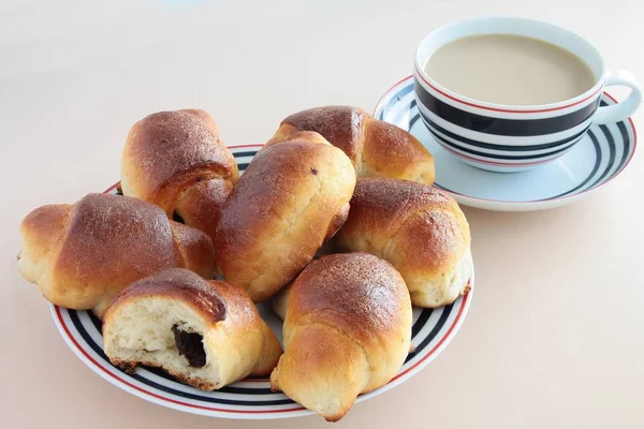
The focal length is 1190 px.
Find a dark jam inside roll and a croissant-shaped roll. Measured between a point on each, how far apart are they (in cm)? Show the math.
Dark jam inside roll: pixel (190, 346), depth ≈ 52.7 cm
Croissant-shaped roll: pixel (104, 248), depth ≈ 55.6 cm
Difference across the image ≈ 6.1 cm
Depth difference = 55.6 − 52.7 = 2.9 cm
Straight-line distance = √(difference across the image² + depth difference²) = √(6.1² + 2.9²) = 6.8 cm
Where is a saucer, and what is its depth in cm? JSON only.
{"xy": [517, 186], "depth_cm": 68.4}
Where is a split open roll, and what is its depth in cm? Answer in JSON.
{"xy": [189, 329], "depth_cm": 52.6}
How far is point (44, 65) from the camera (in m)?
0.857
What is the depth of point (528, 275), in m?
0.637
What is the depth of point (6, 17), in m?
0.937
